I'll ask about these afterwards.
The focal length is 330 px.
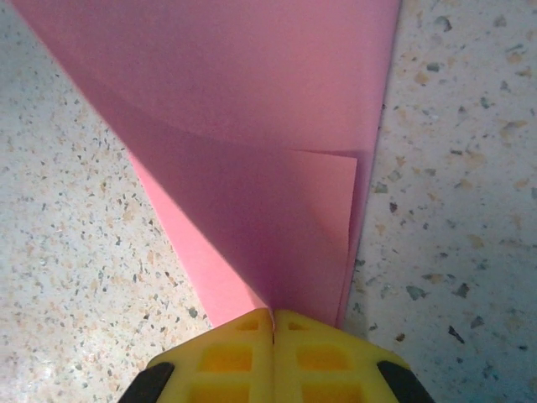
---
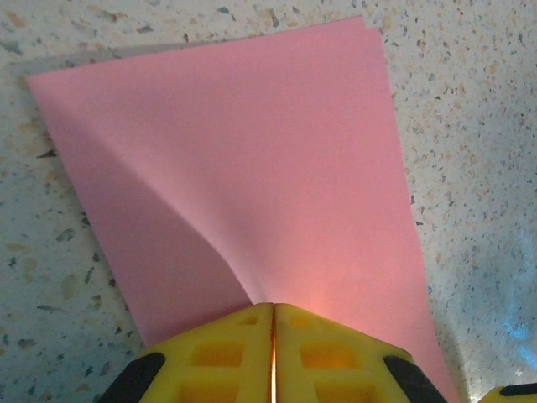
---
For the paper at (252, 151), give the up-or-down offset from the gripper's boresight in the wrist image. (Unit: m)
0.045 up

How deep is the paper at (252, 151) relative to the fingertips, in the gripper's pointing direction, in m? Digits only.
0.016

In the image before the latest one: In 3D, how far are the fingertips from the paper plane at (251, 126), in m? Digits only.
0.060

